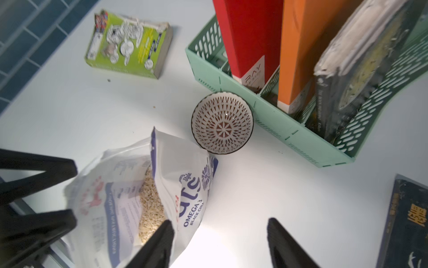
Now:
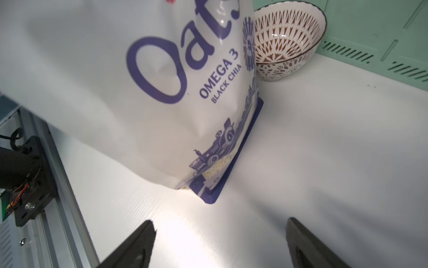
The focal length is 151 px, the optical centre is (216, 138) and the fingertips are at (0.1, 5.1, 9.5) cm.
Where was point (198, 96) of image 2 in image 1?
[183, 227]
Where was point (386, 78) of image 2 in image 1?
[288, 148]
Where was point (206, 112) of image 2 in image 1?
[188, 229]
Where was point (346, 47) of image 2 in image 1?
[268, 127]
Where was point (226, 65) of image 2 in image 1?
[196, 206]
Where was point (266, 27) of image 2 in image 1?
[217, 104]
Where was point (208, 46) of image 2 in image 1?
[186, 203]
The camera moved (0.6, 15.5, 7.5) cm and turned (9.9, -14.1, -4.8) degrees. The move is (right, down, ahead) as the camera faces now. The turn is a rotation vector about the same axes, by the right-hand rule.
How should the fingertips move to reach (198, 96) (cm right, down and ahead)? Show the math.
In image 1: (183, 227)
Lens distortion: small, but non-square pixels can throw off triangulation
Depth by eye ≈ 9.5 cm
Right of the camera = (x − centre x) × depth / focal length = (198 − 216) × 9.5 / 151 = -1.1 cm
Down from the camera = (y − centre y) × depth / focal length = (96 − 138) × 9.5 / 151 = -2.6 cm
Offset = (right, down, depth) − fingertips = (-1.1, -2.6, 9.5) − (0.1, 5.1, 9.5) = (-1.2, -7.7, 0.0) cm
Would closing now pinch that exact spot? no
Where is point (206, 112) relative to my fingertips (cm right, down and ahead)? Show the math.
In image 1: (188, 229)
Lens distortion: small, but non-square pixels can throw off triangulation
Depth by eye ≈ 10.0 cm
Right of the camera = (x − centre x) × depth / focal length = (206 − 216) × 10.0 / 151 = -0.7 cm
Down from the camera = (y − centre y) × depth / focal length = (112 − 138) × 10.0 / 151 = -1.7 cm
Offset = (right, down, depth) − fingertips = (-0.7, -1.7, 10.0) − (0.1, 5.1, 9.5) = (-0.8, -6.8, 0.5) cm
Would closing now pinch that exact spot? no
